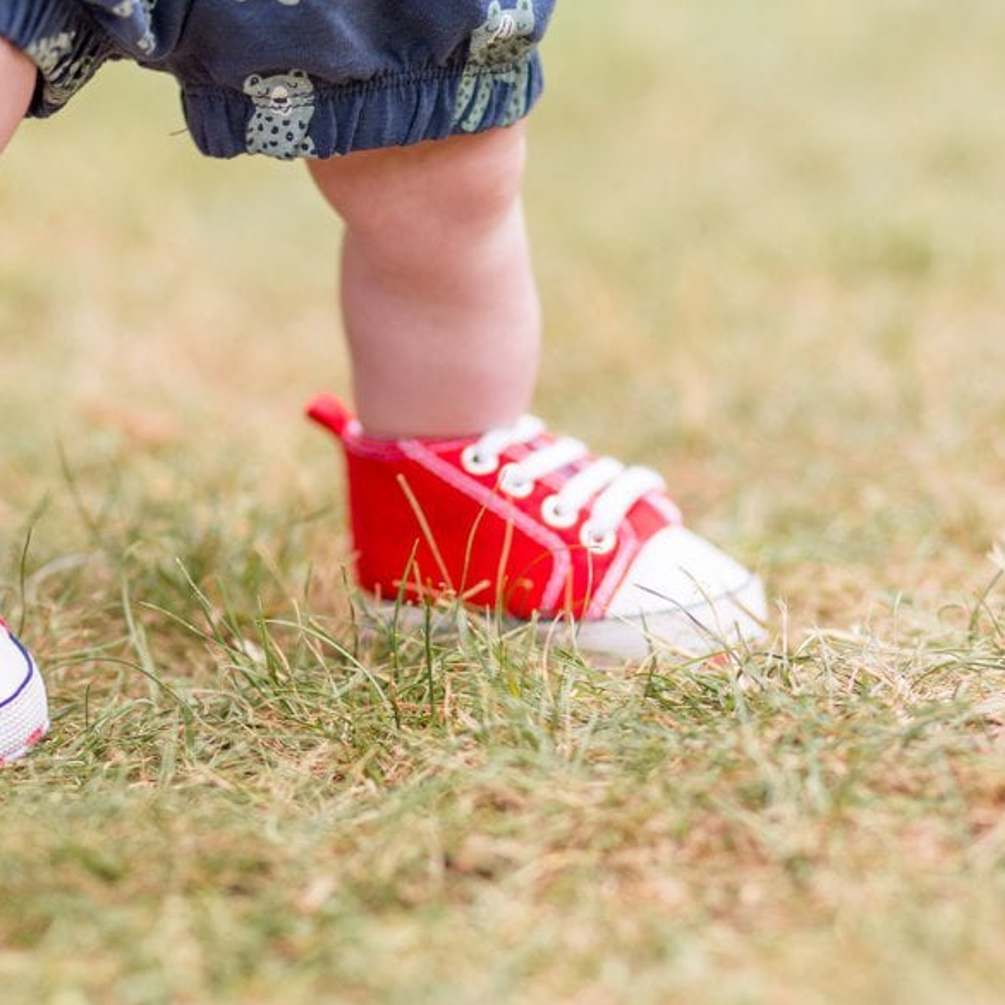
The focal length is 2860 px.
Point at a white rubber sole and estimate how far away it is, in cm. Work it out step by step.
Location: (612, 631)
Edge pixels: (363, 610), (767, 627)
Apparent size = sqrt((767 - 363)**2 + (627 - 610)**2) = 404 px
Real size ~ 10.8 cm
Distance = focal length * real size / apparent size = 2860 * 10.8 / 404 = 76.5 cm
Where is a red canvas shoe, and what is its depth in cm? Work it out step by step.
Location: (538, 540)
Edge pixels: (306, 409), (763, 614)
Apparent size = sqrt((763 - 306)**2 + (614 - 409)**2) = 501 px
Real size ~ 13.7 cm
Distance = focal length * real size / apparent size = 2860 * 13.7 / 501 = 78.2 cm
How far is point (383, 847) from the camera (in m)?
0.63
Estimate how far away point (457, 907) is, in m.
0.61
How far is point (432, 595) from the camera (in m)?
0.78
